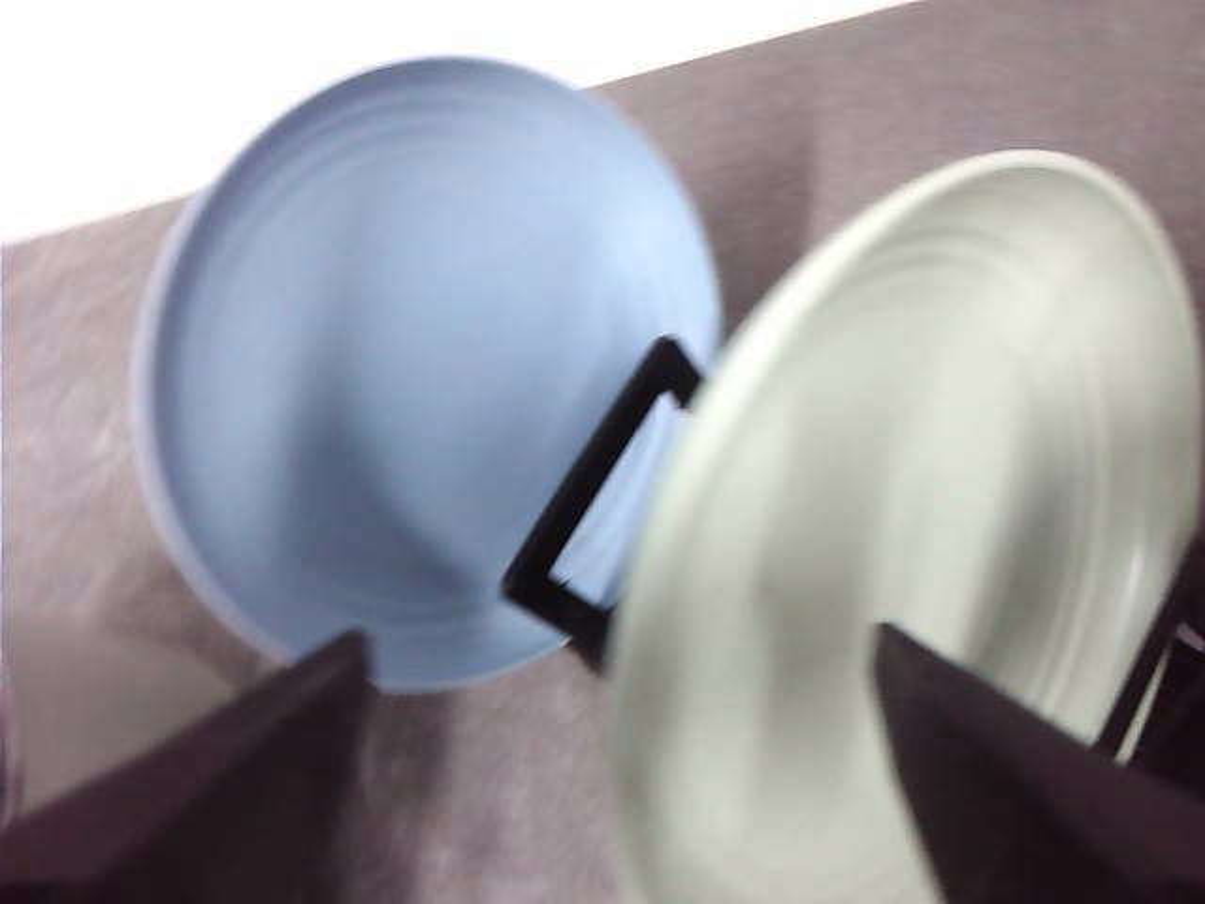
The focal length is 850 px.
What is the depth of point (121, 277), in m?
0.609
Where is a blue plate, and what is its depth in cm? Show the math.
Position in the image: (403, 309)
Edges: (260, 646), (553, 81)
Span in the image = sqrt((553 - 260)**2 + (646 - 81)**2) = 636 px
Real span ~ 19.3 cm
Distance from the camera = focal length * real span / span in the image = 850 * 19.3 / 636 = 25.8 cm
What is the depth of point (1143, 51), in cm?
35.6
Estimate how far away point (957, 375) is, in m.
0.202
